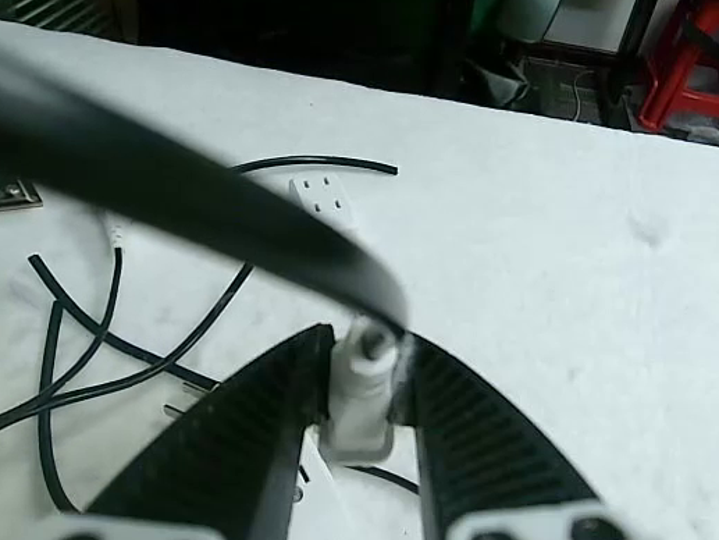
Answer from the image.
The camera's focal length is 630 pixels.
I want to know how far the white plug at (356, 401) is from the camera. 12.4 centimetres
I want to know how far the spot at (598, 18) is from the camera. 198.0 centimetres
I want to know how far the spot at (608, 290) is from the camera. 34.7 centimetres
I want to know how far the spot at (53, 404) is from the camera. 27.3 centimetres
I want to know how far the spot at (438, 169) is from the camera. 41.7 centimetres
